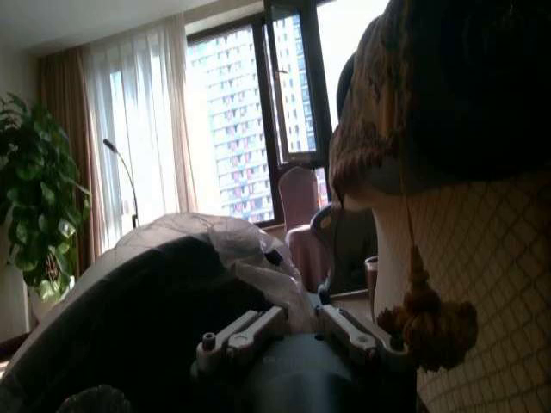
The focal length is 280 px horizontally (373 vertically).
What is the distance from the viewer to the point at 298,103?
297.3 cm

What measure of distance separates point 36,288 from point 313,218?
2223 mm

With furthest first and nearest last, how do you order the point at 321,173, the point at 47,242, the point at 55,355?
the point at 321,173
the point at 47,242
the point at 55,355

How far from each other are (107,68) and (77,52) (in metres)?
0.301

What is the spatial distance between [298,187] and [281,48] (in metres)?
1.103

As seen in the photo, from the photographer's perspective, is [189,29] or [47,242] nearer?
[47,242]

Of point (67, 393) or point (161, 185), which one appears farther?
point (161, 185)

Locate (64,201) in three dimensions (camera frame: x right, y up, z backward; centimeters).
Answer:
(-184.4, 6.9, -239.5)

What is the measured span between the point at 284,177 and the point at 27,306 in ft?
8.417

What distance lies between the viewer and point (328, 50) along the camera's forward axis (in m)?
3.014

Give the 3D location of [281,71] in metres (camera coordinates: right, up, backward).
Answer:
(0.032, 1.059, -2.801)

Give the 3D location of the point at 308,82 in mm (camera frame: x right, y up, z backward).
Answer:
(329, 1046, -2987)

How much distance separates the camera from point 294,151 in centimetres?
288.8

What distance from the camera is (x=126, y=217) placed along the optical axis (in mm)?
3005

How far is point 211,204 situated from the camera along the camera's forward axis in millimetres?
3014

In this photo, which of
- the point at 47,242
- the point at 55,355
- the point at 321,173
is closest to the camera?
the point at 55,355

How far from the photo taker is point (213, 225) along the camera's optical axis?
0.783 feet

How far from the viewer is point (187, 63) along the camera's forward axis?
2948mm

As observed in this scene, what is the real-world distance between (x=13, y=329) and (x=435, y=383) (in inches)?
129.14

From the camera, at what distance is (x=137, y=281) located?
20.8cm

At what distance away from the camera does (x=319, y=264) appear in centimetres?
224.6

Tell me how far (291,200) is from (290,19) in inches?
58.69

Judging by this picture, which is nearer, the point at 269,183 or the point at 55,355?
the point at 55,355
